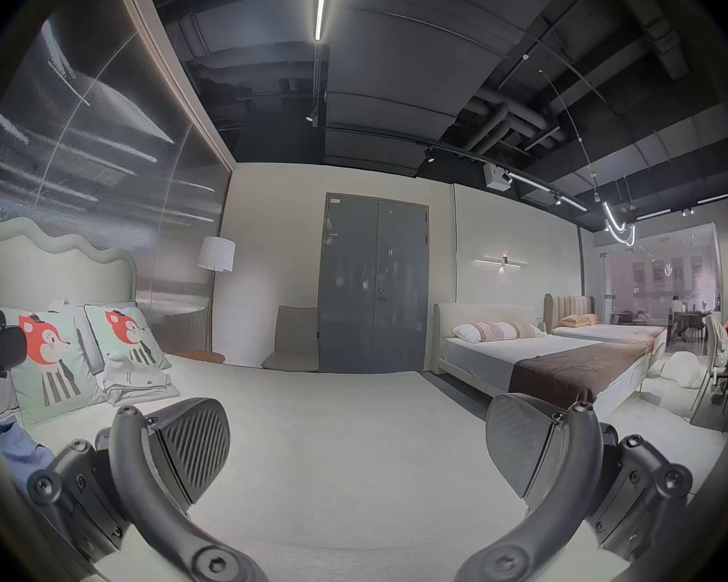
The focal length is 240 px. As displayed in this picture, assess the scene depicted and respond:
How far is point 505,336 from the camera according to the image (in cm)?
258.9

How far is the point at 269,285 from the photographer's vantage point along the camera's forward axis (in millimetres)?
2751

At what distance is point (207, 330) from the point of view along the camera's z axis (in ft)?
8.037

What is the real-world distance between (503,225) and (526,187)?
40.14 inches

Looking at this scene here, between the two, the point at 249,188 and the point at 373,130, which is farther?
the point at 249,188

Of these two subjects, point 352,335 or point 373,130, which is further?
point 352,335

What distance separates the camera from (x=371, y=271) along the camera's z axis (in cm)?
299.6

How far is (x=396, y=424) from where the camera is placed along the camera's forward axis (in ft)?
2.447

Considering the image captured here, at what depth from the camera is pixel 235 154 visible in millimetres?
2726

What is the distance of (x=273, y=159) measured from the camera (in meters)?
2.818

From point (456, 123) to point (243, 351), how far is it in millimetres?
4493

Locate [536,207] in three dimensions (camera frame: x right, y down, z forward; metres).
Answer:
(3.393, -1.611, 3.627)

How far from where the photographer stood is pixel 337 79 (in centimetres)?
146.4

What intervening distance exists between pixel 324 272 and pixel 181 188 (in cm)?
190.0

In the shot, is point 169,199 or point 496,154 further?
point 496,154

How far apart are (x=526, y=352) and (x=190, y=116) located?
12.856 ft

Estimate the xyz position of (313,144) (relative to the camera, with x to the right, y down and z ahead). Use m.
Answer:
(-0.725, -2.113, 2.911)

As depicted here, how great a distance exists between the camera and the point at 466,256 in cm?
321.6

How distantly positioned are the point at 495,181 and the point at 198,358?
4545 mm

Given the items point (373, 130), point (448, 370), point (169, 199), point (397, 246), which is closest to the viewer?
point (169, 199)

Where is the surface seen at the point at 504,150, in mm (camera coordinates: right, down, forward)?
(2554, -2522, 3248)

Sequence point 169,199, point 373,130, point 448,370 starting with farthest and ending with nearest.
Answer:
1. point 448,370
2. point 373,130
3. point 169,199

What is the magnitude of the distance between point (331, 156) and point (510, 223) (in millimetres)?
3058
